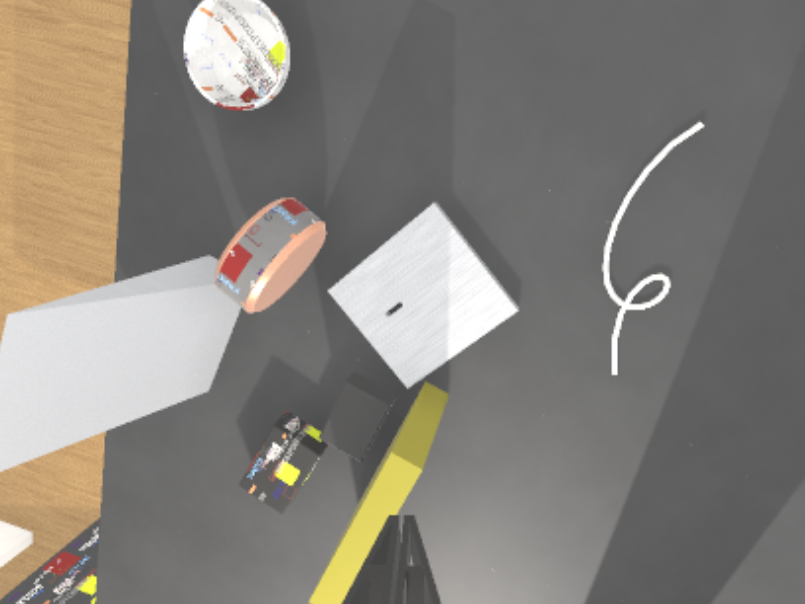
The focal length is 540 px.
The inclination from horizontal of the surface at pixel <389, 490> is 0°.
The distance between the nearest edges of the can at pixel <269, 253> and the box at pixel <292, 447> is 10.3 centimetres.
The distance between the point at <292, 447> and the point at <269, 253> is 18.0 centimetres.
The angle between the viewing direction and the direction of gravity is 20°.
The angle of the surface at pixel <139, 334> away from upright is 13°.
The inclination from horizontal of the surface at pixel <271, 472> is 0°.
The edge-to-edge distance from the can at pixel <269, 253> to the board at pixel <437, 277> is 2.5 centimetres.
